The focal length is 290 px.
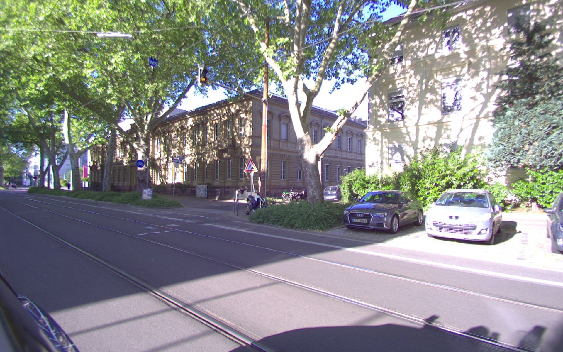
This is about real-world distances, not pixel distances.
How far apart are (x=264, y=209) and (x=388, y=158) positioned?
12346 mm

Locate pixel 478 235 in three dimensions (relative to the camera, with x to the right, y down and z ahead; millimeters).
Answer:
(5323, 1548, 7721)

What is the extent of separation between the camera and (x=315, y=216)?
35.5 ft

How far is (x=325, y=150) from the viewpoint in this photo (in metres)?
12.2

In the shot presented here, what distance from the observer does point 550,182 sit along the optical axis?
507 inches

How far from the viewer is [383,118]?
2144cm

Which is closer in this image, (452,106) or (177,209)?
(177,209)

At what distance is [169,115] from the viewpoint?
24.7 m

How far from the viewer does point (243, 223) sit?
12.3 m

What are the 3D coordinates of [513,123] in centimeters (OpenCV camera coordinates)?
(1072, -228, 1329)

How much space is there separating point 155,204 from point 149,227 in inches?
412

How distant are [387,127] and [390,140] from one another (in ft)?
2.90

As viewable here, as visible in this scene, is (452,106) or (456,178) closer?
(456,178)

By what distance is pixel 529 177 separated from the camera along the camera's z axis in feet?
52.4

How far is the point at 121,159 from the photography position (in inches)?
2113

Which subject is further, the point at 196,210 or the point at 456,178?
the point at 196,210

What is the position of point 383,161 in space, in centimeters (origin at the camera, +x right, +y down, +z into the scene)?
(774, -93, 2121)

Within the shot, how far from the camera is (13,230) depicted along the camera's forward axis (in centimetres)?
961

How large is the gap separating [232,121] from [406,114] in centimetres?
1809

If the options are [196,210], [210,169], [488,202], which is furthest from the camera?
[210,169]

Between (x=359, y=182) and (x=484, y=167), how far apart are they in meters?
7.17

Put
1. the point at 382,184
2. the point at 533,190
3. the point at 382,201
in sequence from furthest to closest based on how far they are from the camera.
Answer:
the point at 382,184
the point at 533,190
the point at 382,201

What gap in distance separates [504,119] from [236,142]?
23.2m
